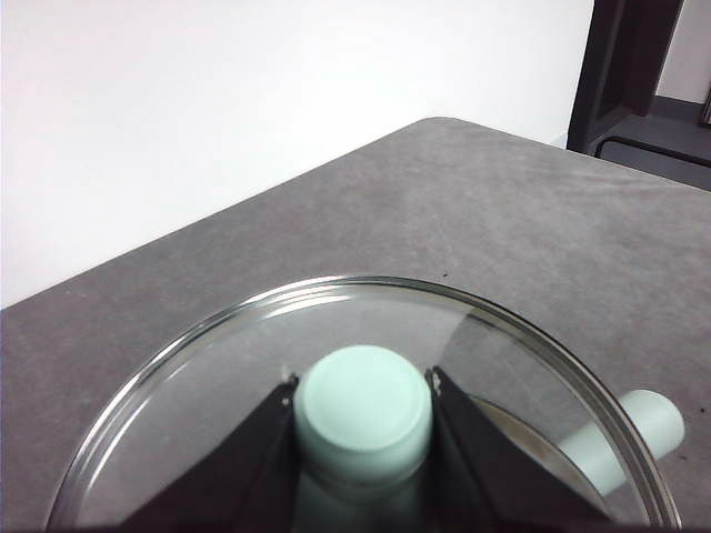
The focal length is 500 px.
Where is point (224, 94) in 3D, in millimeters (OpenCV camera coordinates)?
(-157, -196, 575)

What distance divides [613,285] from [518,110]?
71.5 cm

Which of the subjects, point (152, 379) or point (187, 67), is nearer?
point (152, 379)

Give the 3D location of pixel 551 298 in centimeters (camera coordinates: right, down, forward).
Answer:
(18.4, 3.0, 49.6)

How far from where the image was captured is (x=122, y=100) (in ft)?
1.62

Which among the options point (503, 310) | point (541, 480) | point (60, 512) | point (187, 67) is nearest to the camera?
point (541, 480)

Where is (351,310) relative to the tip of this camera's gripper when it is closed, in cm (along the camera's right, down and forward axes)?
(-0.5, -1.4, 5.6)

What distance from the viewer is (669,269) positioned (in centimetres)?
52.9

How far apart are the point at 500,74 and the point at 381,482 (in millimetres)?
1031

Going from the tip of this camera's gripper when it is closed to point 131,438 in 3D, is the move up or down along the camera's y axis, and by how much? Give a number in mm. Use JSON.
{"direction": "down", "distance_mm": 20}

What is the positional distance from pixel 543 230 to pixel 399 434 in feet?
1.78

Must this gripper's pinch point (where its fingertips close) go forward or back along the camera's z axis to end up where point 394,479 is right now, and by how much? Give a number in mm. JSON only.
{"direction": "back", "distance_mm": 29}

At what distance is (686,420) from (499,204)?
1.085 feet

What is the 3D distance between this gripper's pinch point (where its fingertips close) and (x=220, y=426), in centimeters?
5.7

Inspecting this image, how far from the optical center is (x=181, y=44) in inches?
20.17

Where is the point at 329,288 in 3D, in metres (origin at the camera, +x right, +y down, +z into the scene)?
(-0.012, 0.008, 0.182)

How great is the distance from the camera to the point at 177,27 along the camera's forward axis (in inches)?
19.77

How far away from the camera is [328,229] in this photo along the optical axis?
59.9cm

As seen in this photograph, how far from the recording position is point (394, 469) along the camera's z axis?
0.09m

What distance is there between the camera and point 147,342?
0.45 m

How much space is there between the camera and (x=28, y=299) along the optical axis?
50.5 cm

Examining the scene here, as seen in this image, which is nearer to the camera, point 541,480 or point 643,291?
point 541,480

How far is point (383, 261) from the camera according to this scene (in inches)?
21.58

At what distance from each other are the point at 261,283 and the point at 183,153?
180 millimetres

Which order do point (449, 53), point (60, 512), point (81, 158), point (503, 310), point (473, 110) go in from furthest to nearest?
point (473, 110) > point (449, 53) > point (81, 158) > point (503, 310) > point (60, 512)

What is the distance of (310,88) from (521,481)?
650 mm

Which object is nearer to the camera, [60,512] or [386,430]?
[386,430]
